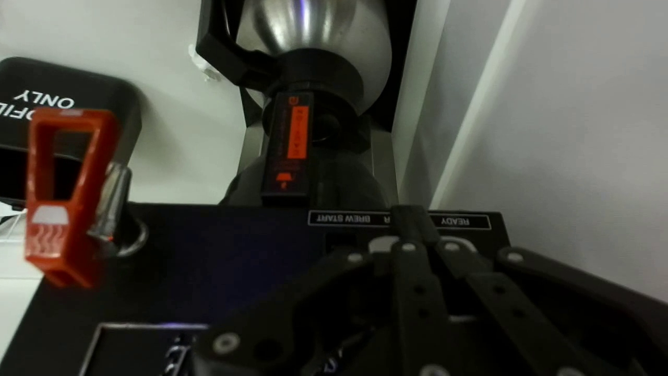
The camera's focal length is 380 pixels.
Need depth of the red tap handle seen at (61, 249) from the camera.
about 12.8 centimetres
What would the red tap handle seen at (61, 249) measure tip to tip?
about 6.4 centimetres
